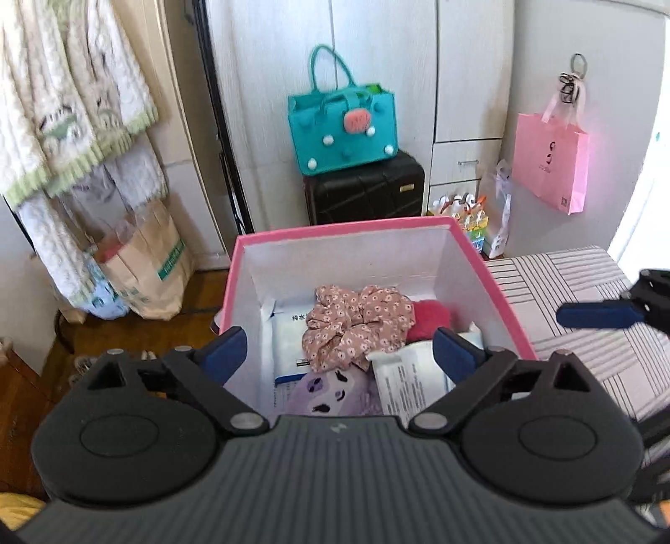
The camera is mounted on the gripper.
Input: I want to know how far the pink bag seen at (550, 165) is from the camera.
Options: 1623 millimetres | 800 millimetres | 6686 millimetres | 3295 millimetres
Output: 800 millimetres
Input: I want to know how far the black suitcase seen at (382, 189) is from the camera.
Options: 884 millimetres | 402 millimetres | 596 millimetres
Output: 884 millimetres
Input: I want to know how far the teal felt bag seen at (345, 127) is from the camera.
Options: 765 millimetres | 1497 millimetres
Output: 765 millimetres
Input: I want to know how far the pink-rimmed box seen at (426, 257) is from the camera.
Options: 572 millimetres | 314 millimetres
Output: 314 millimetres
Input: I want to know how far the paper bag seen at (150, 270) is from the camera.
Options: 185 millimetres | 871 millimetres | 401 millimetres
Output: 871 millimetres
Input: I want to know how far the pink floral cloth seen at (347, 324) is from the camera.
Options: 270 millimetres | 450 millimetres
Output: 270 millimetres
